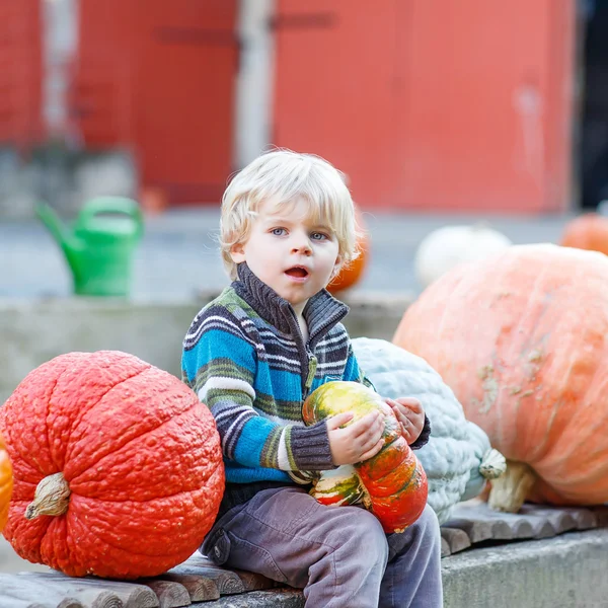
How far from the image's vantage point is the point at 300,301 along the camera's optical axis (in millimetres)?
4850

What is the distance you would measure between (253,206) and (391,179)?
59.1 feet

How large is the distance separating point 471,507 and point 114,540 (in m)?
2.12

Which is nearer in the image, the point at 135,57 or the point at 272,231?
the point at 272,231

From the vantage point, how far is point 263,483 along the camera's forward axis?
4.78 meters

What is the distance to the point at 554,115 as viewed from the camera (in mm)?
21443

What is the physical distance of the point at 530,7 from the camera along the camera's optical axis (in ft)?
68.5

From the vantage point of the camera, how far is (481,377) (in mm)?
6056

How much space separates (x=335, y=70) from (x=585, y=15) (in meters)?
5.70

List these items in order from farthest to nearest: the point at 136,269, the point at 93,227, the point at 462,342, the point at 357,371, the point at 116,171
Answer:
the point at 116,171, the point at 136,269, the point at 93,227, the point at 462,342, the point at 357,371

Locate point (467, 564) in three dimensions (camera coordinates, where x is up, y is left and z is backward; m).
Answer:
(-0.61, -0.38, -5.46)

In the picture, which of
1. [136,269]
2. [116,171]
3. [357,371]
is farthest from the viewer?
[116,171]

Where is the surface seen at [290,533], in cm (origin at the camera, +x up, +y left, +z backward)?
(-45, 3, -455)

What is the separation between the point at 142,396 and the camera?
4381 mm

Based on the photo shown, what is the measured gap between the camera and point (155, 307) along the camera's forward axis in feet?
34.6

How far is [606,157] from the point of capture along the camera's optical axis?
30.9 m

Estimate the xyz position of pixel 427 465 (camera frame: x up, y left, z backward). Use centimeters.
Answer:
(-37, -28, -533)

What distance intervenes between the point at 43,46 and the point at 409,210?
4095 mm

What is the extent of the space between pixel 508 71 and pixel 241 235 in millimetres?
16584

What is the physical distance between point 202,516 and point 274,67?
19.7 m

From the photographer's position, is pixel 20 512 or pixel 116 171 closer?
pixel 20 512

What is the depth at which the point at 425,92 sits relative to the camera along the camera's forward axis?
2210cm
